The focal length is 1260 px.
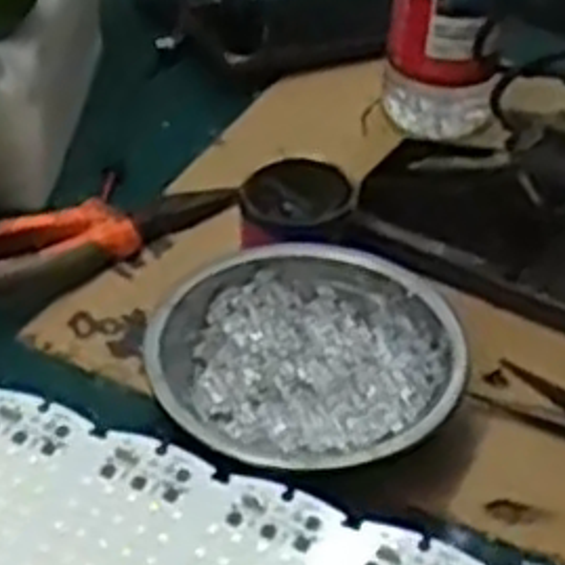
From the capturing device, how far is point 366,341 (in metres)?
0.553

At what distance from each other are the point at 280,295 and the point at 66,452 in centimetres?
13.9

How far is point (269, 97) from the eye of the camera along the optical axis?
686mm

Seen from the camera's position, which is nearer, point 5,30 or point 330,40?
point 5,30

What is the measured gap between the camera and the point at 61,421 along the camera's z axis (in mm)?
468

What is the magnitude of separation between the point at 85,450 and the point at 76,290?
14.7 centimetres

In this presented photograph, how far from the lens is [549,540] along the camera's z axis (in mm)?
494

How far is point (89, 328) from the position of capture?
57.3 cm

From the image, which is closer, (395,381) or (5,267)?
(395,381)

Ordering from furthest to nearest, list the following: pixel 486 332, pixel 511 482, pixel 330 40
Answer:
pixel 330 40 → pixel 486 332 → pixel 511 482

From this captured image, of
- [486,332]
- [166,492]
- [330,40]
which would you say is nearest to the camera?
[166,492]

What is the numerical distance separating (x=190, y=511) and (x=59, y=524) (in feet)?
0.147

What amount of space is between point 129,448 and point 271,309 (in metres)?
0.120

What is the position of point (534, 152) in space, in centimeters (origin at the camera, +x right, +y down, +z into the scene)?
(11.4, -5.9, 57.3)

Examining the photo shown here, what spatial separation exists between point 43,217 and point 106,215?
0.103ft

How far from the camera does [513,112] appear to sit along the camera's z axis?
0.641m

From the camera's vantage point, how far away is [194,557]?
42.5 centimetres

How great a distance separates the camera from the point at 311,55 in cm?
84.6

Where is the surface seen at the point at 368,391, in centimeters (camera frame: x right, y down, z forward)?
(3.5, 4.5, 52.0)

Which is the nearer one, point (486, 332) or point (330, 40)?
point (486, 332)

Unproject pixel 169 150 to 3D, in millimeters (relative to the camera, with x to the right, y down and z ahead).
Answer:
(-62, -72, 682)

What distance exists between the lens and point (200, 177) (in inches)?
25.77

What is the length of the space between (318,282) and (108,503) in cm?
16.2
